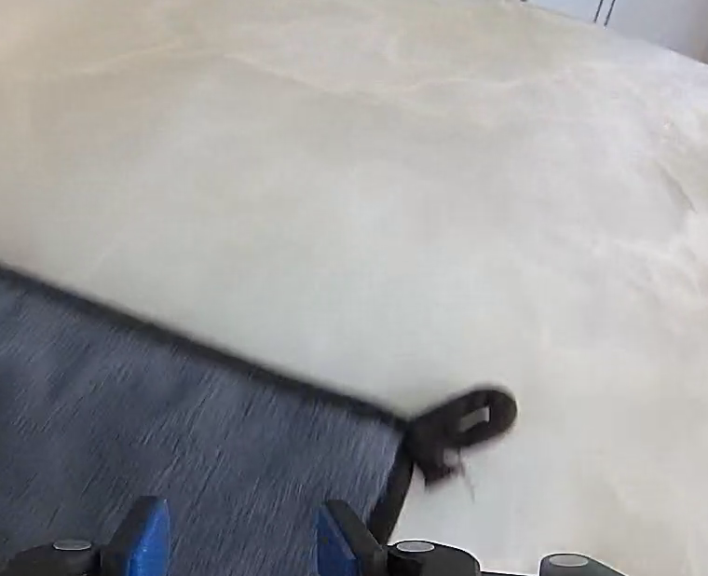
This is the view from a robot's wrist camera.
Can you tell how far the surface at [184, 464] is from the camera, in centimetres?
Around 19.3 centimetres
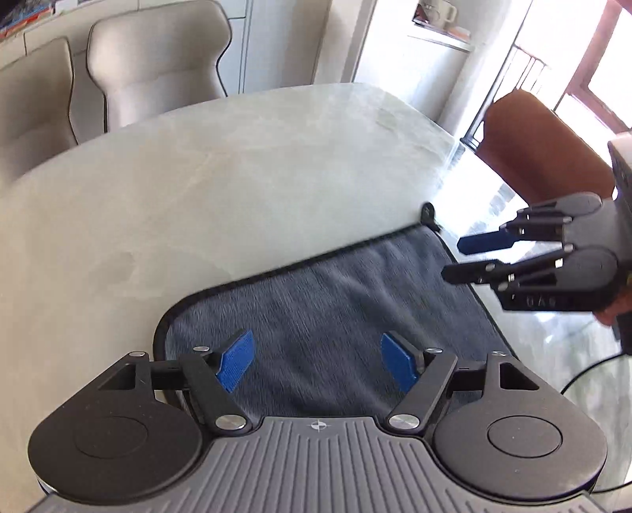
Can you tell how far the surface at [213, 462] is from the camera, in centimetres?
Around 4.6 centimetres
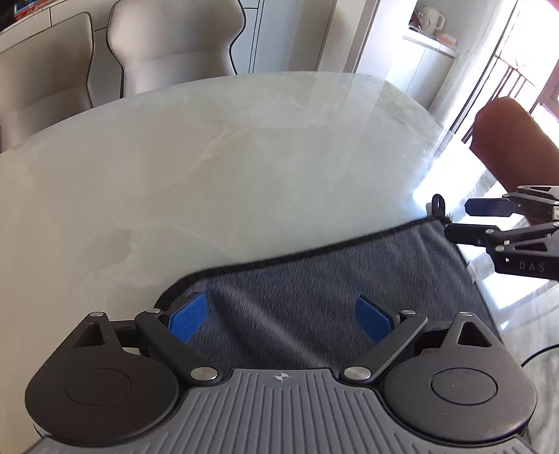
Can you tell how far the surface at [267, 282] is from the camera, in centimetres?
Around 19.2 centimetres
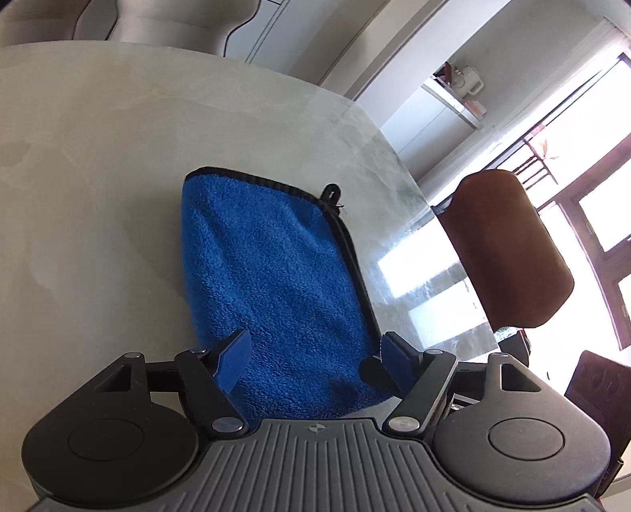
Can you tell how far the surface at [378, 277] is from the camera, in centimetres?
Around 28.5 centimetres
